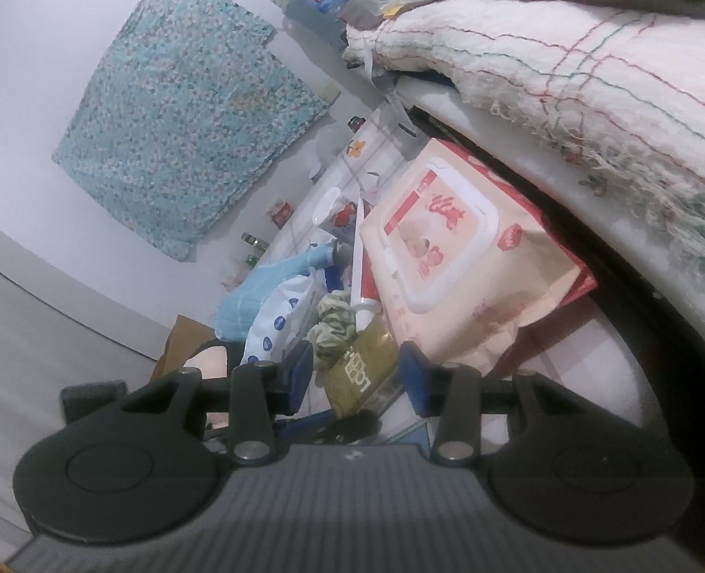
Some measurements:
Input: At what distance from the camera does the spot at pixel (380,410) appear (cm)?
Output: The camera is 24.7 cm from the spot at pixel (380,410).
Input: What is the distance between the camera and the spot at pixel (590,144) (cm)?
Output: 9.7 cm or so.
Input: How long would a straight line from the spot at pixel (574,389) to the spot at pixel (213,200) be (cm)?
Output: My estimate is 189.7 cm.
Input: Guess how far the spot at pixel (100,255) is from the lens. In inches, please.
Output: About 57.1 in from the camera.
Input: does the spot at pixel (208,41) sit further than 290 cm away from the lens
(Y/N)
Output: N
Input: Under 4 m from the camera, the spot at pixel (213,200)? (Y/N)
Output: Y
